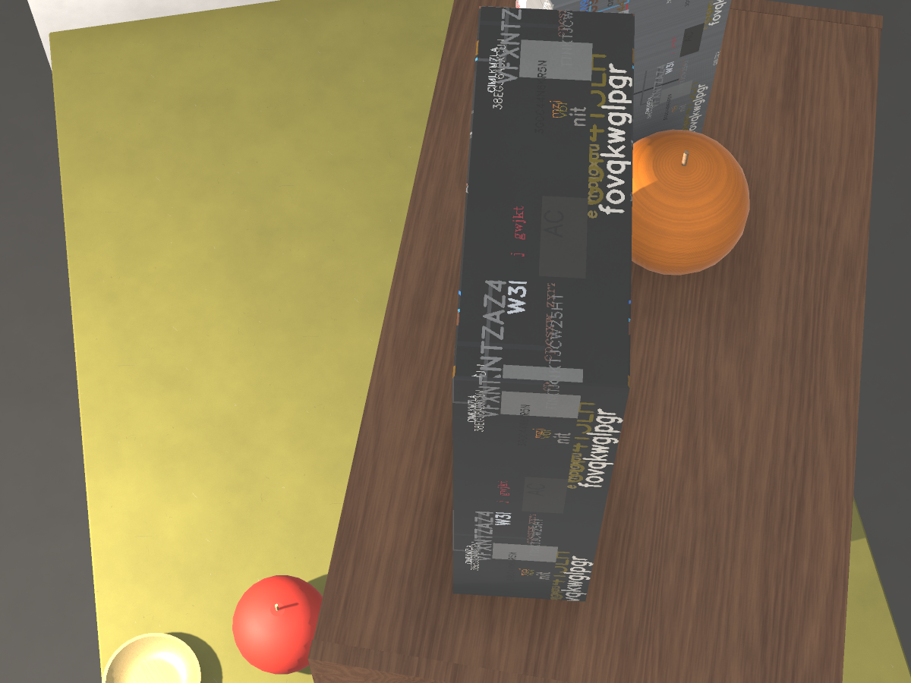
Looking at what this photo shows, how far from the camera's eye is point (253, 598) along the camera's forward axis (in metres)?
1.383

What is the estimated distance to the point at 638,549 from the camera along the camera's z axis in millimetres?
787

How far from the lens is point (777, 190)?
0.886 meters

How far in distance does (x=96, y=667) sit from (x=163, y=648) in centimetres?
80.9

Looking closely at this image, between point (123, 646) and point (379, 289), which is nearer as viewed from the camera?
point (123, 646)

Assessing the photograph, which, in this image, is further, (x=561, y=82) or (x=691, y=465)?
(x=691, y=465)

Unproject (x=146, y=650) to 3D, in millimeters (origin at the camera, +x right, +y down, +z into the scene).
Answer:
(-268, 269, 1427)

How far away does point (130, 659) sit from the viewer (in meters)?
1.423

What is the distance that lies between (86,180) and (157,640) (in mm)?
504

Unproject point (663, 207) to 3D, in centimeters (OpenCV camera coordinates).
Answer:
(10.2, -6.6, 80.6)

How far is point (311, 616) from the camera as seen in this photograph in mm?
1378

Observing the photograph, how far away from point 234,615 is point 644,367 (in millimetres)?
663

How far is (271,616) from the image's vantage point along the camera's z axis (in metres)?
1.369

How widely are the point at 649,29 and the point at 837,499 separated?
0.244 metres

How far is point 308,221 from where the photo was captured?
164.7 cm

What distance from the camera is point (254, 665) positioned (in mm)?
1391

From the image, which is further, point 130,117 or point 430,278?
point 130,117
